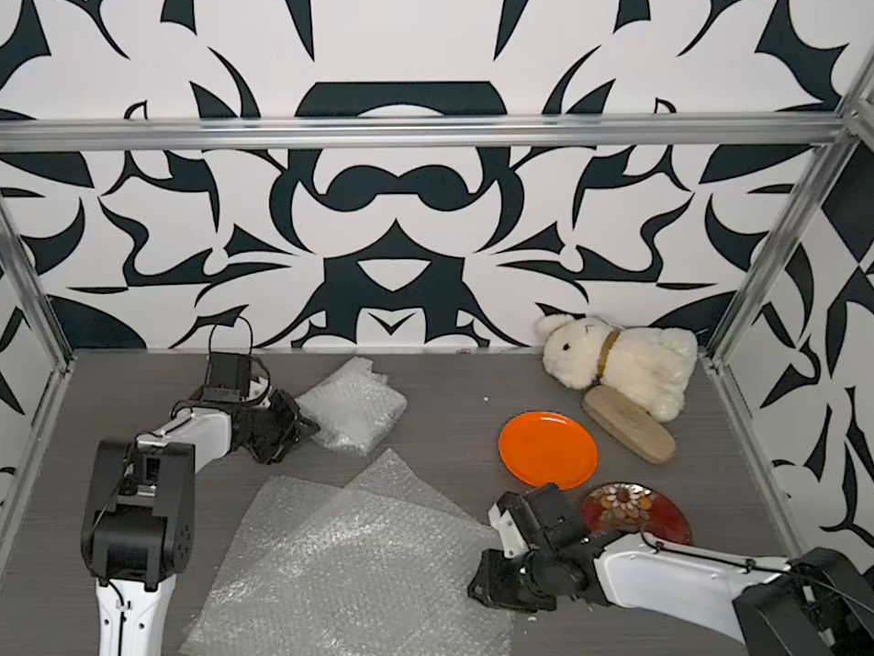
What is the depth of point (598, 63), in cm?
89.1
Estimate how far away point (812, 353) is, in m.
1.034
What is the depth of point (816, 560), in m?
0.513
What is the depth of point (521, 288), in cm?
117.4
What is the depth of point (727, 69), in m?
0.901
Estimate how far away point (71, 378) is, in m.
1.216
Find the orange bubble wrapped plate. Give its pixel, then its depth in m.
(549, 450), 1.088 m
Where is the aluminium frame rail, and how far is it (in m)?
(530, 123), 0.963 m
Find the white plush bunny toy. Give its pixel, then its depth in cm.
(650, 367), 109.3 cm
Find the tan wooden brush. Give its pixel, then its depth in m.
(632, 425), 1.092 m
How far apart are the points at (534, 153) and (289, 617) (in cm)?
73.0
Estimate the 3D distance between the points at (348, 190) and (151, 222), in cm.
30.7
